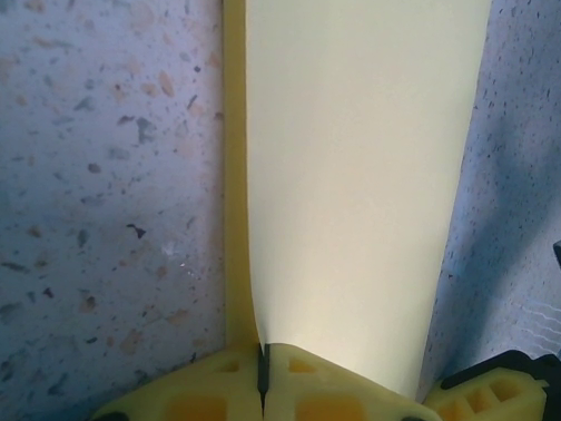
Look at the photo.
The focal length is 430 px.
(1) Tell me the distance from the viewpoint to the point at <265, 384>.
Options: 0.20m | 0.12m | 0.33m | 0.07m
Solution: 0.07m
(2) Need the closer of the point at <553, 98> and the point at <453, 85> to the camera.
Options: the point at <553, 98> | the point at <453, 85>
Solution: the point at <453, 85>
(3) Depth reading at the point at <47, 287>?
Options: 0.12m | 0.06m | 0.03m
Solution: 0.06m
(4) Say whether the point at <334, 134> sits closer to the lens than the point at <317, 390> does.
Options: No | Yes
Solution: No
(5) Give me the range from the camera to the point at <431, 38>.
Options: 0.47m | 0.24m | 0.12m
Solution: 0.12m
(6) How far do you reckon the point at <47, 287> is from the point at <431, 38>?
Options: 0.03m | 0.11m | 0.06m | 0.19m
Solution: 0.11m
